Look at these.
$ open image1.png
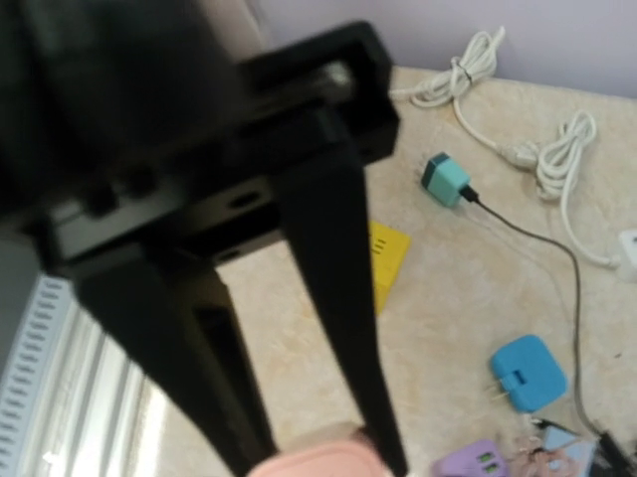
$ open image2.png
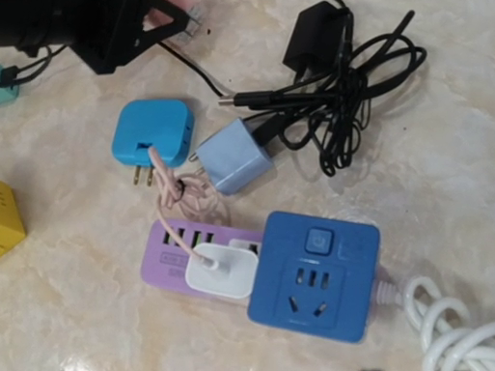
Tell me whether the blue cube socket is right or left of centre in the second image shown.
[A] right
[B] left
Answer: B
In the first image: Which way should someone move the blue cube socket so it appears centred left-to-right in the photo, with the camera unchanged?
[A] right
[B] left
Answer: B
